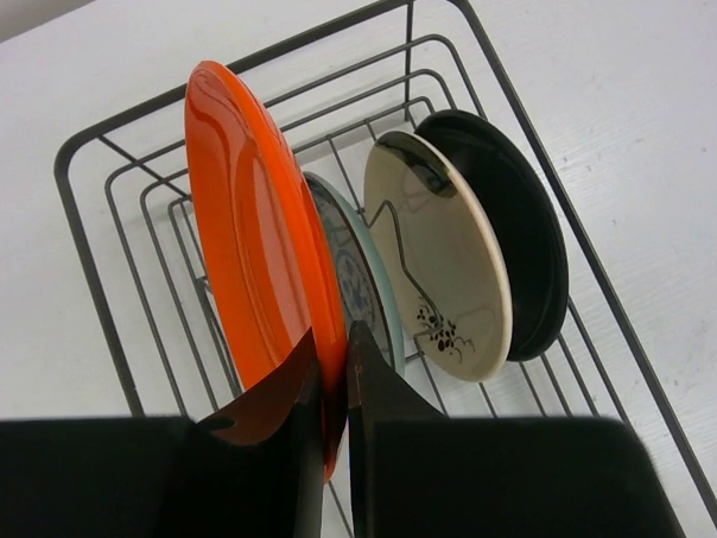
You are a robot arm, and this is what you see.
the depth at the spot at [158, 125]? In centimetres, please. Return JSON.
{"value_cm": 38}
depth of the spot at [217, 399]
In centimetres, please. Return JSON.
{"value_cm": 35}
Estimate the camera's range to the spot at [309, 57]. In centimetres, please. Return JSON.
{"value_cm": 38}
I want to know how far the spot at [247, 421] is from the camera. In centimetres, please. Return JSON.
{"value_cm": 7}
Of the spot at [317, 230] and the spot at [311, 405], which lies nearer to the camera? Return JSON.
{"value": "spot at [311, 405]"}
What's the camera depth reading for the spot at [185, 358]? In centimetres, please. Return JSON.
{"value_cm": 36}
